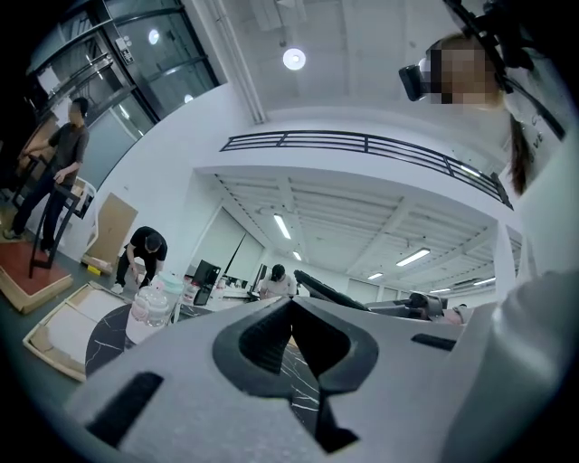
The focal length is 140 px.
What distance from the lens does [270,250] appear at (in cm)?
625.4

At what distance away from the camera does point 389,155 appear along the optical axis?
5.515ft

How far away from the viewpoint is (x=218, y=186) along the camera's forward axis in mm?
3094

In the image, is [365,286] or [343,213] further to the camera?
[365,286]

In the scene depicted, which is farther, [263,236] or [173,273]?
[263,236]

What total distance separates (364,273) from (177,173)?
6.507m

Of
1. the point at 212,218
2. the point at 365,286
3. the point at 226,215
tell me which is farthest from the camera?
the point at 365,286

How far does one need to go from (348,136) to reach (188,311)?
119.67 inches

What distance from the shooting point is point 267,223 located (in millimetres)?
4405

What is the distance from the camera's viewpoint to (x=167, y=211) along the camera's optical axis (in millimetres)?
2088

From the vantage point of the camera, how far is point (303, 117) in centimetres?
298.2

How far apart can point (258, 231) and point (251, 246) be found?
2.596 ft

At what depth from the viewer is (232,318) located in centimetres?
7.0

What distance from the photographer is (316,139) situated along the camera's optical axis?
2.180m

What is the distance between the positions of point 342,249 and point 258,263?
12.417 ft

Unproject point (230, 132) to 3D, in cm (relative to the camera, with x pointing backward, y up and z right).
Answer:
(-285.1, 250.2, -151.2)

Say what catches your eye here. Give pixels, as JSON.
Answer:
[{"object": "calculator", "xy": [330, 292]}]

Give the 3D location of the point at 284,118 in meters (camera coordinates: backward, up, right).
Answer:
(-3.175, 3.135, -0.156)
